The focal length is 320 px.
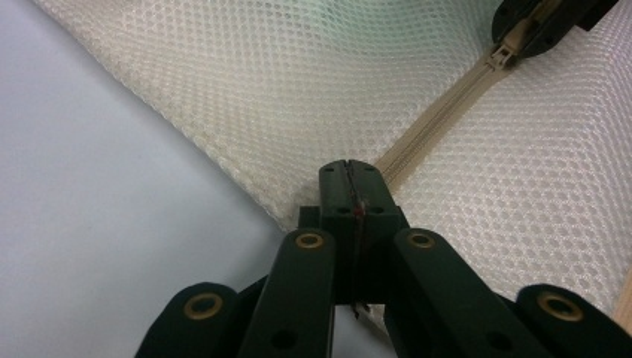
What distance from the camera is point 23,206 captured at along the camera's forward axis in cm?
11.0

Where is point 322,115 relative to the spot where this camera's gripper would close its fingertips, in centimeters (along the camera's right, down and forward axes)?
(-0.7, -2.8, 2.3)

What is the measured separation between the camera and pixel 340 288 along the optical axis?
0.257 ft

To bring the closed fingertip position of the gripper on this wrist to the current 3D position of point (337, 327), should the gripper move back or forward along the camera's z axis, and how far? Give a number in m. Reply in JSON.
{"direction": "back", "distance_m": 0.027}

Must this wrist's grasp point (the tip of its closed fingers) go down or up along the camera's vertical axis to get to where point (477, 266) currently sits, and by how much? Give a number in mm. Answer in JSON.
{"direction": "down", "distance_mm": 23}

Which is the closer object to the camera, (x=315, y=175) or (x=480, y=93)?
(x=315, y=175)

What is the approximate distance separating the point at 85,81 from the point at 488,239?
166 mm

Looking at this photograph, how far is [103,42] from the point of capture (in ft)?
0.44

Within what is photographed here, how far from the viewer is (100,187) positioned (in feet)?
0.38

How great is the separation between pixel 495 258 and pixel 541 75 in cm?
10.3

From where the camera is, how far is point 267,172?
0.11 metres

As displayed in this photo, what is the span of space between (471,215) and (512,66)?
0.09 m

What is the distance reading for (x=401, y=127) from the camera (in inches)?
4.62

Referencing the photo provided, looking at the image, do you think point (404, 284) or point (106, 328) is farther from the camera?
point (106, 328)

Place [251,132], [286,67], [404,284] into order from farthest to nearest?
1. [286,67]
2. [251,132]
3. [404,284]

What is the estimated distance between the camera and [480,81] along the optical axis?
0.14m

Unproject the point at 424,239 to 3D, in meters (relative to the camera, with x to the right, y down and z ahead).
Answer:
(0.024, 0.013, 0.073)

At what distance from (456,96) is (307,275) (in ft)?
0.36

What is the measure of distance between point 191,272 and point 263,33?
0.348ft

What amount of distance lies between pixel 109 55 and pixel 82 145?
40 mm

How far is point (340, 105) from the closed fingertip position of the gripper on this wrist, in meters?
0.04

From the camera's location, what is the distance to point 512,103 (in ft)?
0.46

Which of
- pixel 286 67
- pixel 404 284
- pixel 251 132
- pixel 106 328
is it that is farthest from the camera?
pixel 286 67

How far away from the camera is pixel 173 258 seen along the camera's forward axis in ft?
0.34

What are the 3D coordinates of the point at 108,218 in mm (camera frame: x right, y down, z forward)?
(-71, 13, 110)

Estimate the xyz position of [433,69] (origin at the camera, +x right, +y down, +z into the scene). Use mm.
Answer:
(53, -50, 146)

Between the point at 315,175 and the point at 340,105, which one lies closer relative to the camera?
the point at 315,175
